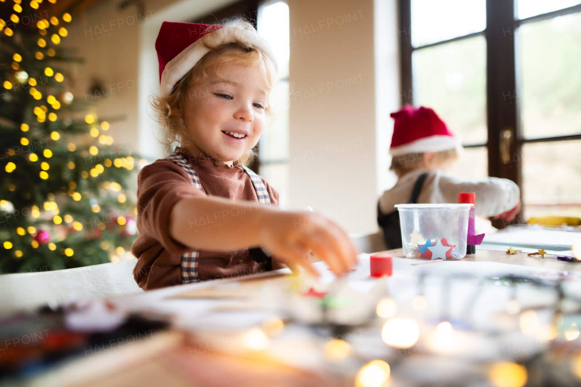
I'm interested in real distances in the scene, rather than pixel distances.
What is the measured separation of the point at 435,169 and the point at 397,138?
7.1 inches

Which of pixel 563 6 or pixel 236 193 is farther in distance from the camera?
pixel 563 6

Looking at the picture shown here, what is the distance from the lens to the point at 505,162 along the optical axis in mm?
1632

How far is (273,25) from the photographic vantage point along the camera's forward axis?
2477 mm

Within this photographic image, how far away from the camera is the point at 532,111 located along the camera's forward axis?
160 cm

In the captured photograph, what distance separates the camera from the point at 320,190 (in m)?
2.06

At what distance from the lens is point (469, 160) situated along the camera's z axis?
1.76 m

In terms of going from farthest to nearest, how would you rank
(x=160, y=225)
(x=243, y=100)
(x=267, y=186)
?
1. (x=267, y=186)
2. (x=243, y=100)
3. (x=160, y=225)

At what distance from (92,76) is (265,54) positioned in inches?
137

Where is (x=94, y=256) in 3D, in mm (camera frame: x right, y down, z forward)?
(-1058, 339, 2051)

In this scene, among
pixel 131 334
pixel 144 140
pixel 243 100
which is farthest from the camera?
pixel 144 140

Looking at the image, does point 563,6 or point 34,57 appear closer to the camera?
point 563,6

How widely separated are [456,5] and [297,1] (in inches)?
32.6

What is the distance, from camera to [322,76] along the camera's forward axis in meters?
2.00

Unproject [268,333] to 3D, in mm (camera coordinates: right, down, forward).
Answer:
(-17, 108, 293)

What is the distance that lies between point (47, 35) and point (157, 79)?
1.33 m

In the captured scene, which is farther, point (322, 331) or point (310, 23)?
point (310, 23)

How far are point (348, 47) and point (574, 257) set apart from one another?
4.94 ft

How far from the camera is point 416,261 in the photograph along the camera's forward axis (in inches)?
24.7

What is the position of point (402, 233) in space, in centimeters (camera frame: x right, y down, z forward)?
(21, 8, 72)

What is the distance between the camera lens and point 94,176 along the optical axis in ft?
6.96

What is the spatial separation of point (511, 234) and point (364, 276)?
0.72 meters

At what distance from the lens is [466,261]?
62 centimetres
